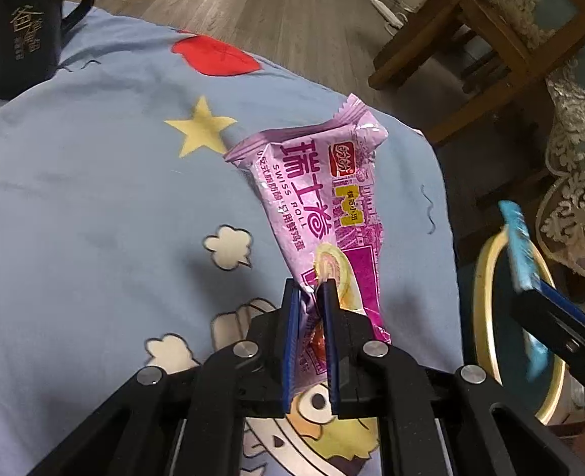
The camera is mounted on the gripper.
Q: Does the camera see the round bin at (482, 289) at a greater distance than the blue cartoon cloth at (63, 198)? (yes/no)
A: Yes
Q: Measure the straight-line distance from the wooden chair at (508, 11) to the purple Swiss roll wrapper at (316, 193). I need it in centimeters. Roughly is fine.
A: 70
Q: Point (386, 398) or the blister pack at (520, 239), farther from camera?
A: blister pack at (520, 239)
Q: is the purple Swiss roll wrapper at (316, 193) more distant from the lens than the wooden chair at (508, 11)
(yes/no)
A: No
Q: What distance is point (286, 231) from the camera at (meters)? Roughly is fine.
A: 0.11
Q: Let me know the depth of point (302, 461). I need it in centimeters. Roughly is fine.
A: 16
